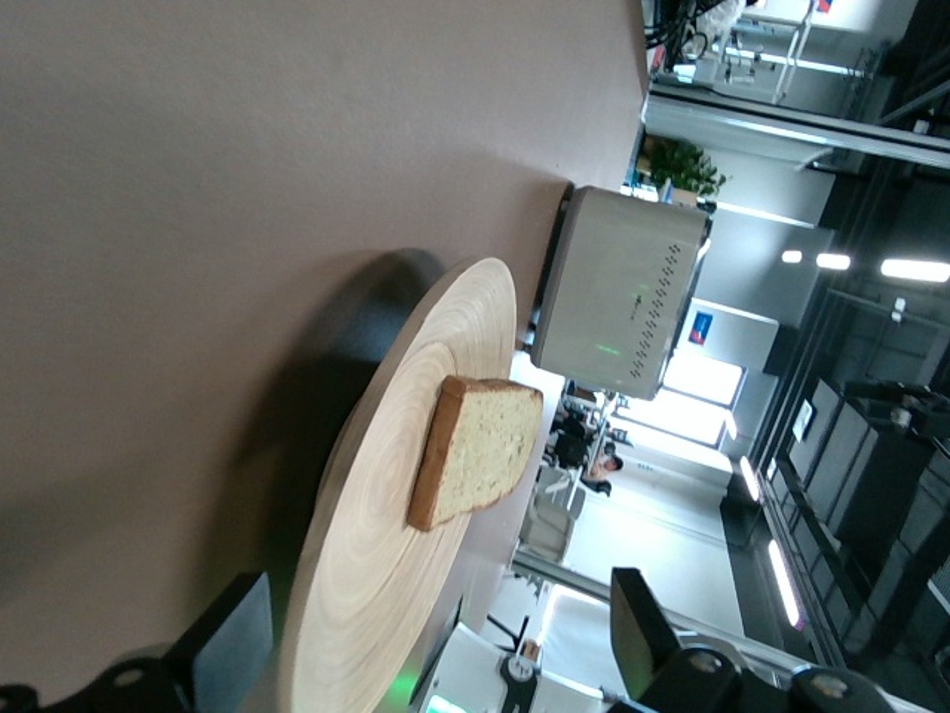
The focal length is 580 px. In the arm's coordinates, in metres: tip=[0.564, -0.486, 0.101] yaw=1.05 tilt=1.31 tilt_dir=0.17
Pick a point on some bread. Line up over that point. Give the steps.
Bread: pixel (486, 422)
Going straight down, the gripper lands at: (157, 461)
Offset right in the picture ≈ 0.157 m
Offset up in the picture ≈ -0.187 m, ignoring height (the point only appears above the landing spot because of the viewpoint)
Picture right, in the arm's axes = (cos(yaw), sin(yaw)) = (cos(1.05), sin(1.05)) = (0.498, 0.867)
Picture up, in the arm's axes = (-sin(yaw), cos(yaw)) = (-0.867, 0.498)
Move = offset right * picture right + offset up * picture up = 0.157 * (0.498, 0.867) + (-0.187) * (-0.867, 0.498) = (0.240, 0.043) m
New position = tip + move = (0.564, -0.486) + (0.240, 0.043) = (0.804, -0.443) m
Length of the move = sqrt(0.240^2 + 0.043^2) = 0.244 m
Lined up to begin with (within 0.02 m)? 0.244 >= 0.02, so no
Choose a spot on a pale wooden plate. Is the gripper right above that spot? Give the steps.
Pale wooden plate: pixel (371, 572)
Going straight down, the gripper lands at: (157, 461)
Offset right in the picture ≈ 0.033 m
Offset up in the picture ≈ -0.188 m
Picture right, in the arm's axes = (cos(yaw), sin(yaw)) = (cos(1.05), sin(1.05)) = (0.498, 0.867)
Picture up, in the arm's axes = (-sin(yaw), cos(yaw)) = (-0.867, 0.498)
Move = offset right * picture right + offset up * picture up = 0.033 * (0.498, 0.867) + (-0.188) * (-0.867, 0.498) = (0.179, -0.065) m
New position = tip + move = (0.564, -0.486) + (0.179, -0.065) = (0.743, -0.551) m
Length of the move = sqrt(0.179^2 + (-0.065)^2) = 0.190 m
Lined up (within 0.02 m)? 0.190 >= 0.02, so no
